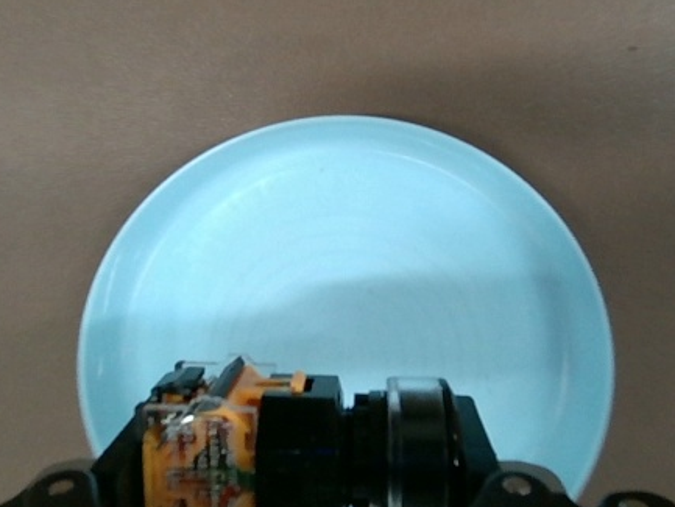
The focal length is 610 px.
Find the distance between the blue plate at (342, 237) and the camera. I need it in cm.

21.1 centimetres

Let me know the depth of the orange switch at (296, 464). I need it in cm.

11.9 centimetres

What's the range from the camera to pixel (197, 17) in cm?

20.4 centimetres

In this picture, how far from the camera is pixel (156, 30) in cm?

20.5 centimetres

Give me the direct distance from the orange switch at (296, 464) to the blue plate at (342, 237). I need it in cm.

10.4 centimetres

